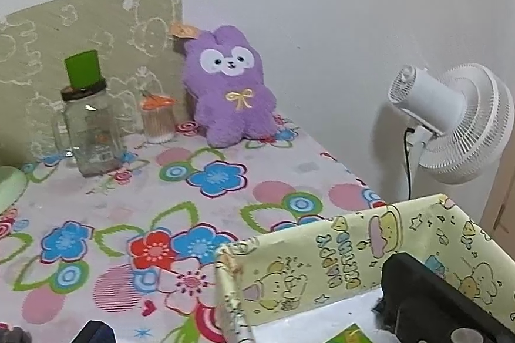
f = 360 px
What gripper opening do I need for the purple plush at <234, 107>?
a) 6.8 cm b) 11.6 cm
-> b) 11.6 cm
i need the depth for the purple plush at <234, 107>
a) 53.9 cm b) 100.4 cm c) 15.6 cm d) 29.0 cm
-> a) 53.9 cm
